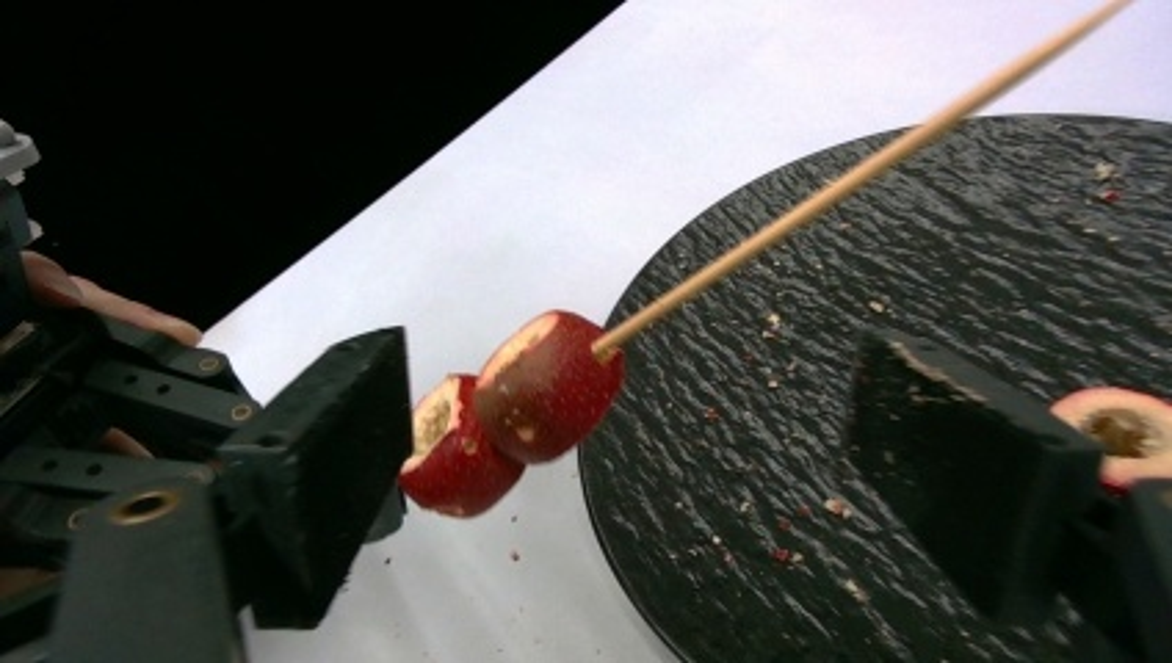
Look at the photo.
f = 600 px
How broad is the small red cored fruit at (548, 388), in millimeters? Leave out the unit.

31

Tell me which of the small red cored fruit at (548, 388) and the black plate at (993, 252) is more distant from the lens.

black plate

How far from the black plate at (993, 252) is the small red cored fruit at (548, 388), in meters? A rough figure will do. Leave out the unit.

0.16

